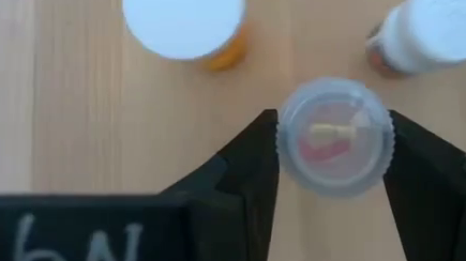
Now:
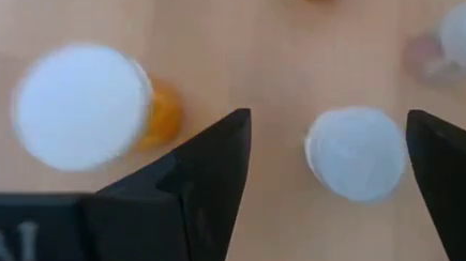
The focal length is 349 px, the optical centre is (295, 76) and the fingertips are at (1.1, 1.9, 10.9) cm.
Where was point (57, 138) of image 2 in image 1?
[164, 31]
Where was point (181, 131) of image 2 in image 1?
[244, 60]
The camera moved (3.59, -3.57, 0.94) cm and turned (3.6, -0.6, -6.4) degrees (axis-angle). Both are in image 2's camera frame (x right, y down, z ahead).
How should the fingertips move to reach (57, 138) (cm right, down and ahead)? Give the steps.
Same point in image 1: (164, 31)
Lens distortion: small
Corrected for the turn = (164, 31) rotated by (-3.6, 0.6, 6.4) degrees = (174, 39)
Shift in x = 174 - 57 = 117 px
Pixels from centre = 174 - 295 = -121 px
Depth = (focal length × move right - pixels from centre × move ahead) / shift = (349 × 3.59 - (-121) × 0.94) / 117 = (1252.91 - (-113.74)) / 117 = 1366.65 / 117 = 11.7 cm
Right of the camera = (x - centre x) × depth / focal length = (57 - 295) × 11.7 / 349 = -8.0 cm
Down from the camera = (y - centre y) × depth / focal length = (138 - 76) × 11.7 / 349 = 2.1 cm
From the fingertips = (right, down, depth) - fingertips = (-8.0, 2.1, 11.7) - (1.1, 1.9, 10.9) = (-9.1, 0.2, 0.8) cm
Would the fingertips close on that exact spot? no
